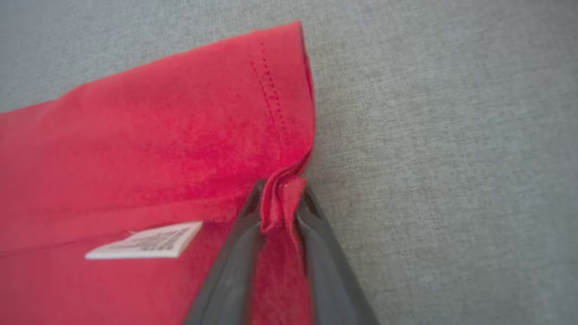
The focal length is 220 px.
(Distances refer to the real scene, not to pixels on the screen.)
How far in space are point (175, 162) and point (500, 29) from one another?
16.2cm

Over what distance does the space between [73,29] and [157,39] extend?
7.8 centimetres

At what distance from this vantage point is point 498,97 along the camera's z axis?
0.091 m

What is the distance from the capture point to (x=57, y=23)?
5.87 inches

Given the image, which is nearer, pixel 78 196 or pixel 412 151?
pixel 412 151

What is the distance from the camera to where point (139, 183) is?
0.108 meters

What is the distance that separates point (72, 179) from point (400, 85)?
170mm

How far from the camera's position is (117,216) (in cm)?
11.1

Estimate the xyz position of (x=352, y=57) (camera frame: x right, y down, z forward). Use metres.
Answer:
(0.030, -0.057, 0.103)

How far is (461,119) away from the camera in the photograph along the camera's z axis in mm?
92

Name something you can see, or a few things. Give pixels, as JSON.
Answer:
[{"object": "white label", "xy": [145, 241]}]

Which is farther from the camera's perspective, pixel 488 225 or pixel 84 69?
pixel 84 69

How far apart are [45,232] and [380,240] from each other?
0.578ft

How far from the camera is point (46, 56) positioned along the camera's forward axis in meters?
0.142

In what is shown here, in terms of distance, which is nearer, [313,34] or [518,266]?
[518,266]

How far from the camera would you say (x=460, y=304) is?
3.26 inches

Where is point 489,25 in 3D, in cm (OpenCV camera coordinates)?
(9.2, -7.0, 9.6)

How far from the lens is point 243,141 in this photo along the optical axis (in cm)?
10.1
